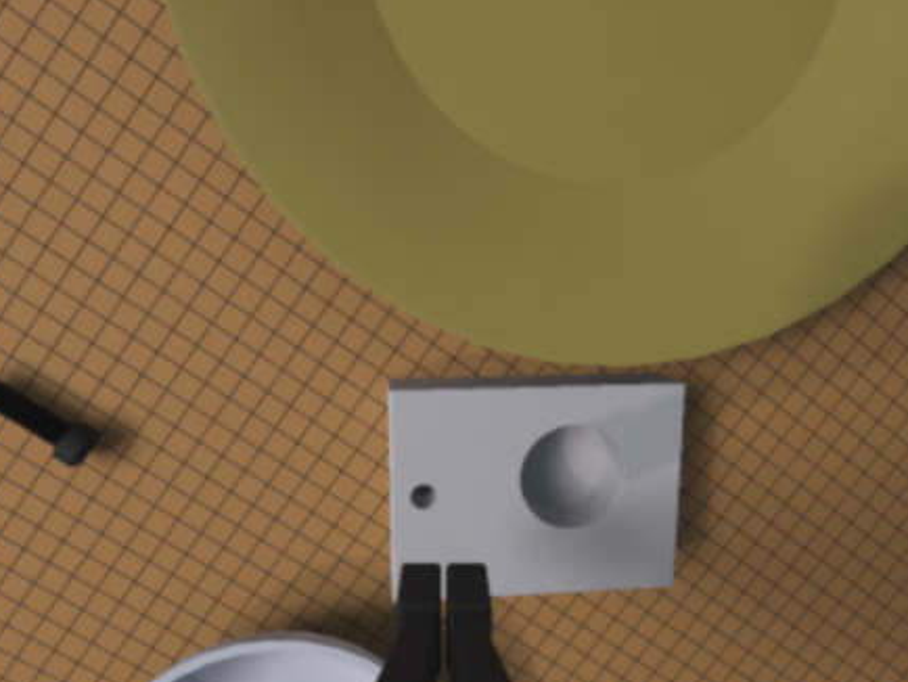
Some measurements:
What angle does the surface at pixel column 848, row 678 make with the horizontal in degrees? 0
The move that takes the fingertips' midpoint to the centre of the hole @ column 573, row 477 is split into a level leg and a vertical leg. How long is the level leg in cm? 4.4
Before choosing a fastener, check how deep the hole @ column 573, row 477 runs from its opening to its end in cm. 1.6
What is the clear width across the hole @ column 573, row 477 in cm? 3.2
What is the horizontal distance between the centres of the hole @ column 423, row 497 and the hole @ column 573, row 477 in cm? 4.4
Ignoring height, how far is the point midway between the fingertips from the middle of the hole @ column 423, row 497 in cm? 0.6
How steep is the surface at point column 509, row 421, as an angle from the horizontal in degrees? 0
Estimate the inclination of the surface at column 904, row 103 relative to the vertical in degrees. 72
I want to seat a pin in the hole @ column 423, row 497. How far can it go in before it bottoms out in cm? 1.1
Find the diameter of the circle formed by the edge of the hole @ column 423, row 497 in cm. 0.8
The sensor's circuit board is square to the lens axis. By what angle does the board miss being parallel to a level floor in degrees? 10
